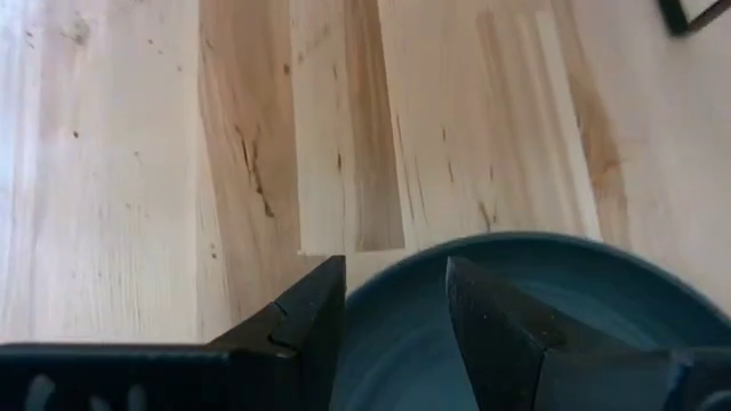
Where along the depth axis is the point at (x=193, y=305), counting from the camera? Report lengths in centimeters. ~15.2 centimeters
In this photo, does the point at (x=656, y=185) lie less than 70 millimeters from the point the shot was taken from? no
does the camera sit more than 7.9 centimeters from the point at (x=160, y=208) yes
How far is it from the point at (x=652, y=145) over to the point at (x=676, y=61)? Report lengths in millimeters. ~51 millimeters
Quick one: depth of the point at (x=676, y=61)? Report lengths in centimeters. ~18.6 centimeters
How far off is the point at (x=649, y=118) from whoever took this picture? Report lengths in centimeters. ~17.9 centimeters
